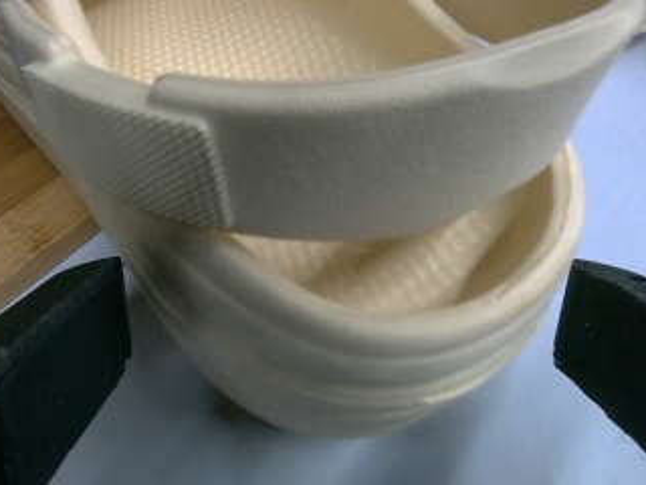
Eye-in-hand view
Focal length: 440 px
| depth of the back strap at x=360, y=152 (centimeters) | 5.6 |
| pixel x=164, y=437 depth (from camera) (centimeters) | 11.1 |
| measured depth of pixel x=172, y=39 (centimeters) | 15.1 |
| the back strap at x=360, y=152 → pixel x=172, y=39 length (centimeters) | 12.6 |
| pixel x=356, y=31 distance from viewpoint (centimeters) | 15.2 |
| pixel x=99, y=235 range from camera (centimeters) | 13.7 |
| 3D distance between pixel x=164, y=437 and pixel x=99, y=235 (centimeters) | 6.6 |
| estimated depth of pixel x=9, y=114 (centimeters) | 15.4 |
